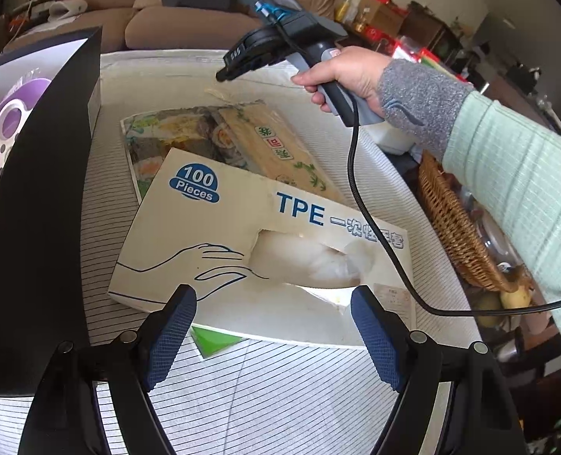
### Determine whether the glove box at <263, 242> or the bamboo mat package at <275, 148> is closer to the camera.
The glove box

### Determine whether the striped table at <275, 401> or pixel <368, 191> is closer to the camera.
The striped table at <275, 401>

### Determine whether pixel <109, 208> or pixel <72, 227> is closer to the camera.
Pixel <72, 227>

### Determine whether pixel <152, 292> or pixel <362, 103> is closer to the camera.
Pixel <152, 292>

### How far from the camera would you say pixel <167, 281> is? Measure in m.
Approx. 0.140 m

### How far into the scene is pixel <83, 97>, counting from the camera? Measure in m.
Approx. 0.133 m

